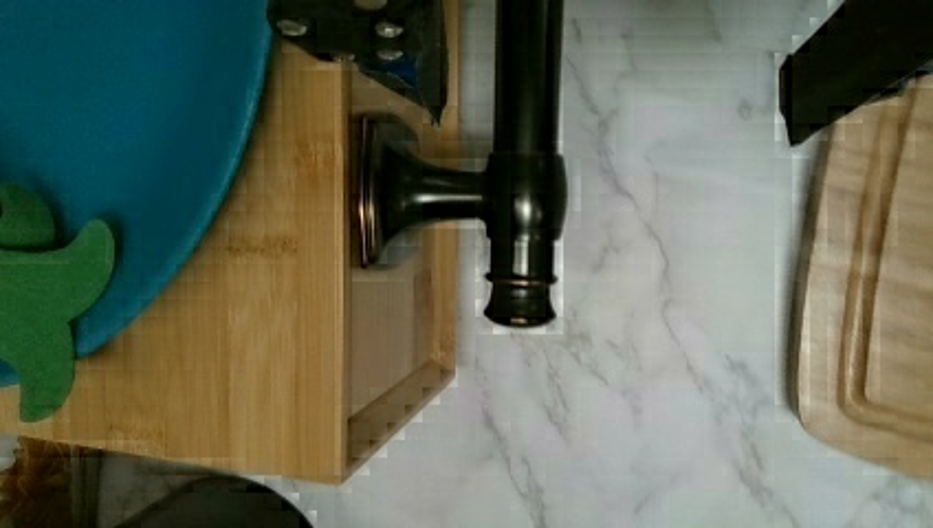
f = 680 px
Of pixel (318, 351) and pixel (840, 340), pixel (840, 340) is lower.
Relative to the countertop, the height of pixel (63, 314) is 15 cm.
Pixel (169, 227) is 15 cm above the countertop.
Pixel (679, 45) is 0 cm above the countertop.
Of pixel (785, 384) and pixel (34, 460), pixel (785, 384) is lower.
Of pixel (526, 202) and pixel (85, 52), pixel (526, 202) is lower.
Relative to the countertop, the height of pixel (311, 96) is 13 cm.
